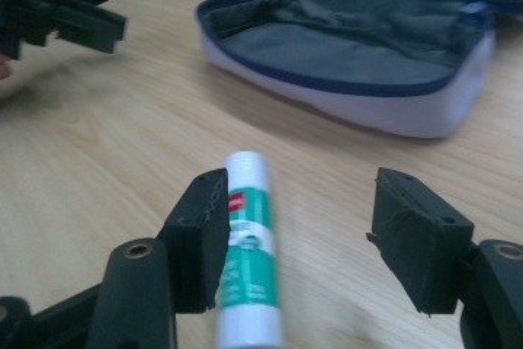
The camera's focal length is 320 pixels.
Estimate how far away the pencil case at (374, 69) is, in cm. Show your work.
Real size ~ 17.9 cm
Endpoints: (224, 69), (487, 69)
Size in pixels = 487 - 224 = 263 px
Distance from the camera = focal length * real size / size in pixels = 320 * 17.9 / 263 = 21.8 cm
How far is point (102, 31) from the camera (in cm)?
24.5
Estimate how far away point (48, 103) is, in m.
0.288
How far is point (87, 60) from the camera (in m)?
0.339
